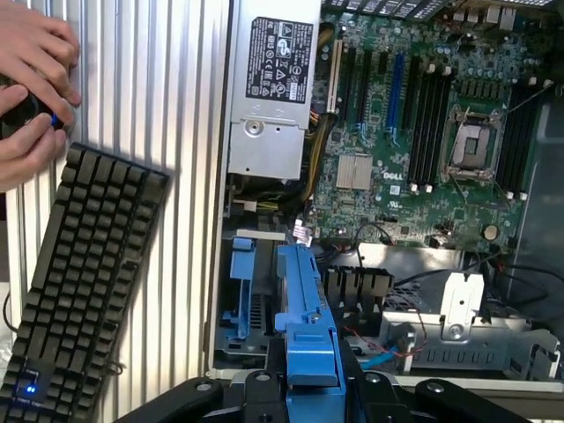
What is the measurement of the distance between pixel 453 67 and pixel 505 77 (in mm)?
76

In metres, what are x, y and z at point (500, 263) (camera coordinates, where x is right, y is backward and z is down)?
(0.312, -0.488, 0.069)

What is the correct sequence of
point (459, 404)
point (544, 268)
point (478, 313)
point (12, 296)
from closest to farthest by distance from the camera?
point (459, 404)
point (478, 313)
point (544, 268)
point (12, 296)

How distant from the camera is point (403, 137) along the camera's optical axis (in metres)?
0.457

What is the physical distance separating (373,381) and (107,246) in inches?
16.69

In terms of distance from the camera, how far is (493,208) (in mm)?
482

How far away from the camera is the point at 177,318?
504 mm

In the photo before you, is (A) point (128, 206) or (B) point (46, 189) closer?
(A) point (128, 206)

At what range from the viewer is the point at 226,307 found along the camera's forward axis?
0.382 m

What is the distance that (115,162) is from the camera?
43.4 cm

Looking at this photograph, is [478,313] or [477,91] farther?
[477,91]

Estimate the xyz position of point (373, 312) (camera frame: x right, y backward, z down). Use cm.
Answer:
(10.8, -40.6, 11.4)

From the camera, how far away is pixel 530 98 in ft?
1.484

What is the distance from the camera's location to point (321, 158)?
1.234ft

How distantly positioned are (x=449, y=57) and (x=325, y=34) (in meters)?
0.190

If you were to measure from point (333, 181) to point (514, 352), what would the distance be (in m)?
0.304

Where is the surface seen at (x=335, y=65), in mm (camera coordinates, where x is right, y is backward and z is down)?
(66, -425, -185)

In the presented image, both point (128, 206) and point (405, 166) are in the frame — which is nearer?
point (128, 206)

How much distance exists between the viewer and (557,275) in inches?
16.46

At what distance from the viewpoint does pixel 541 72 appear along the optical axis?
0.454 metres

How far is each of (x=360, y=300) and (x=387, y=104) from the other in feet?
0.824

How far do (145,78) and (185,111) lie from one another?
6.4 centimetres

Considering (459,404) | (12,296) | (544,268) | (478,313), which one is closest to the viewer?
(459,404)
